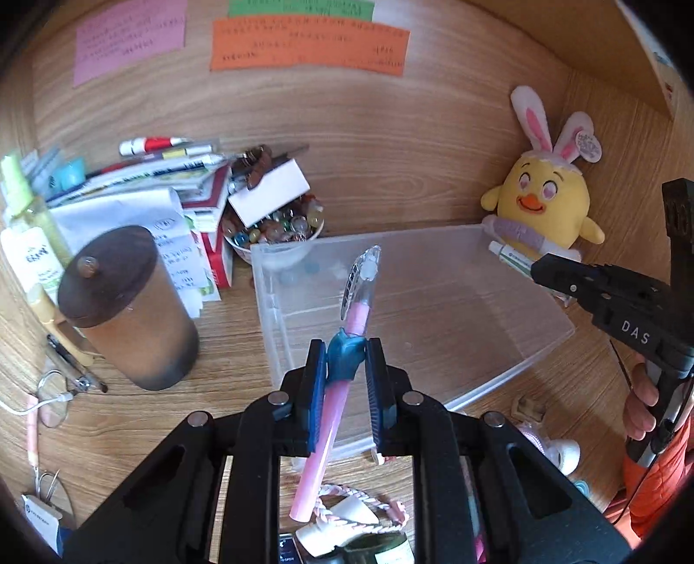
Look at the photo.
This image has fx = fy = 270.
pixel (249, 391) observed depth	19.2 cm
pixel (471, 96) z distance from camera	26.1 cm
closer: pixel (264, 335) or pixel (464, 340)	Pixel (264, 335)
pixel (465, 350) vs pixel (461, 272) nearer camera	Pixel (465, 350)
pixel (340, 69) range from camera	21.5 cm
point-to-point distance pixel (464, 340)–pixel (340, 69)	31.0 cm
